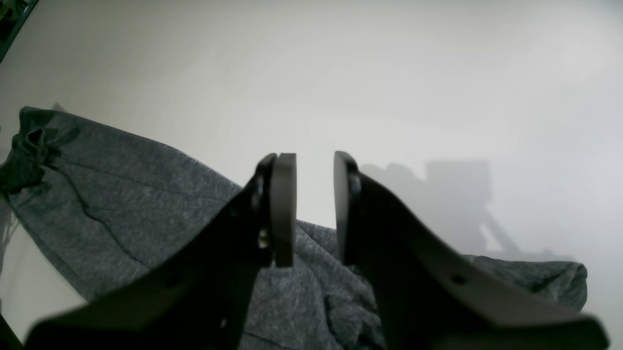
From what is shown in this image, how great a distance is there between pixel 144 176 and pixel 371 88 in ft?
0.893

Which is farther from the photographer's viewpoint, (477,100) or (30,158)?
(30,158)

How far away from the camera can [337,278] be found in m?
0.215

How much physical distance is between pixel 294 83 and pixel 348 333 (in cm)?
24.2

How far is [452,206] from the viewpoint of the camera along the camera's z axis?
21.7cm

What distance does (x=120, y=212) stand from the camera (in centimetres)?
29.2

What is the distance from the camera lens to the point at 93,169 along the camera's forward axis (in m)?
0.329

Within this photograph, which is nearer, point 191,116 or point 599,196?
point 599,196

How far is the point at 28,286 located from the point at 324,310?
354 millimetres

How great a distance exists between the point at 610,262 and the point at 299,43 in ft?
1.078

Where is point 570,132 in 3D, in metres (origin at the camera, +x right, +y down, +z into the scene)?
(0.202, -0.033, 0.207)

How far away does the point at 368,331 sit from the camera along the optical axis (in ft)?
0.670

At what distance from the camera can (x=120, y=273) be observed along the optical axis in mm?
272

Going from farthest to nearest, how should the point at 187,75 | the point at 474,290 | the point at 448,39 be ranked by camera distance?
the point at 187,75 → the point at 448,39 → the point at 474,290

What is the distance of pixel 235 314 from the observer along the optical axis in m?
0.075

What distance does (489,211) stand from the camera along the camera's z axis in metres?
0.209

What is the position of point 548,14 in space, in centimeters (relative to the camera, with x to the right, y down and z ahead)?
(21.0, -14.4, 23.4)

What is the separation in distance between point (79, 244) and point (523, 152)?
44.9 centimetres

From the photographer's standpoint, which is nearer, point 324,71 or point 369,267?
point 369,267

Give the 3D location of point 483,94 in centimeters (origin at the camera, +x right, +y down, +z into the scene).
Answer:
(15.0, -7.2, 23.3)

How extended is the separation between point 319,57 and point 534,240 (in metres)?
0.254

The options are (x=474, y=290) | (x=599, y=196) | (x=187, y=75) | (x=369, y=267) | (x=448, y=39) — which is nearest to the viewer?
(x=474, y=290)

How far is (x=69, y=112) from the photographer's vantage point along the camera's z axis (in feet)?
1.267
